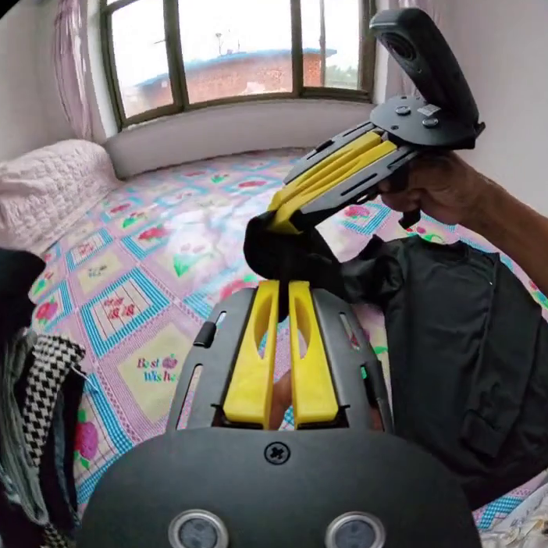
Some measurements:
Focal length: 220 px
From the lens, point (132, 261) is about 729 mm away.
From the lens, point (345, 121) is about 1492 mm away.
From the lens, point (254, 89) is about 1456 mm away.
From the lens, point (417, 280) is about 539 mm away.
